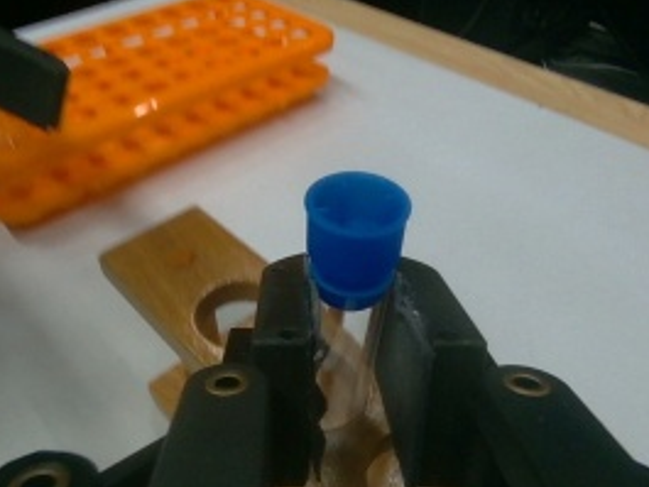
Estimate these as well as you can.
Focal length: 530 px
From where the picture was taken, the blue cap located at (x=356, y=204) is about 7 cm away.
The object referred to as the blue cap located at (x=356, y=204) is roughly 2 cm long.
